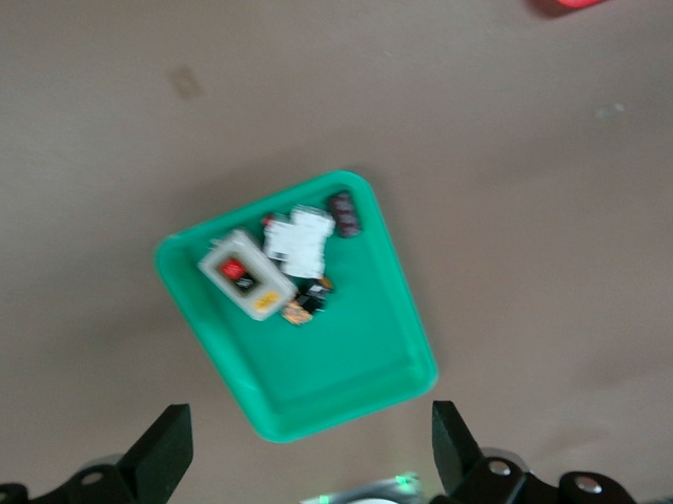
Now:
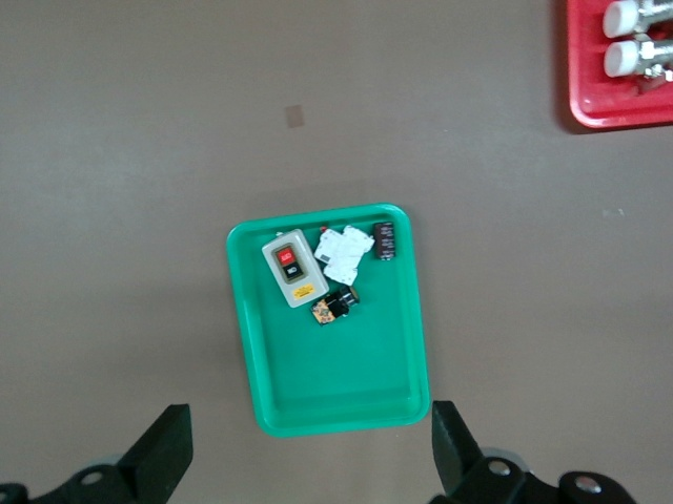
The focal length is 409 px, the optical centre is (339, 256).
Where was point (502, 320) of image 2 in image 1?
[497, 264]
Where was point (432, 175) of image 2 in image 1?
[384, 118]
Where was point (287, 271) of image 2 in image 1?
[240, 285]
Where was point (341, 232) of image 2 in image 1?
[290, 219]
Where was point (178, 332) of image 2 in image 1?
[140, 370]
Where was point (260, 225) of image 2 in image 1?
[188, 236]
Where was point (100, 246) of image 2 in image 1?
[6, 305]
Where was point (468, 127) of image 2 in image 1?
[416, 42]
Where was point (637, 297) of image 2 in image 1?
[643, 201]
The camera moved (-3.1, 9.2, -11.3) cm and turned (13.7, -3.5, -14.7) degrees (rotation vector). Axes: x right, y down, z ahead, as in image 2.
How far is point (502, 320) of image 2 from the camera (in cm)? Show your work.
Same point in image 1: (497, 264)
Lens distortion: small
Corrected for the turn = (497, 264) rotated by (-13.7, 3.5, 14.7) degrees = (514, 412)
Disparity in y = 412 − 320 = 92 px
Pixels from centre = 412 − 256 = 156 px
Depth = (focal length × move down − pixels from centre × move ahead) ÷ disparity = (409 × 9.2 − 156 × (-11.3)) ÷ 92 = (3762.8 − (-1762.8)) ÷ 92 = 5525.6 ÷ 92 = 60.1 cm
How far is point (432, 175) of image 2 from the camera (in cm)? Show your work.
Same point in image 1: (384, 118)
Lens distortion: small
Corrected for the turn = (384, 118) rotated by (-13.7, 3.5, 14.7) degrees = (427, 237)
Disparity in y = 237 − 175 = 62 px
Pixels from centre = 237 − 256 = -19 px
Depth = (focal length × move down − pixels from centre × move ahead) ÷ disparity = (409 × 9.2 − (-19) × (-11.3)) ÷ 62 = (3762.8 − 214.7) ÷ 62 = 3548.1 ÷ 62 = 57.2 cm
